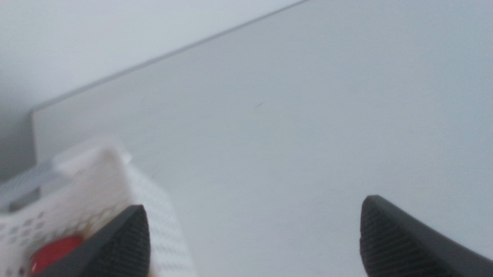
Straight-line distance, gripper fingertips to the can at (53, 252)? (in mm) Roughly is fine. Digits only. 326
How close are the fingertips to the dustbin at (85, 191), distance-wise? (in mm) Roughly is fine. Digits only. 251
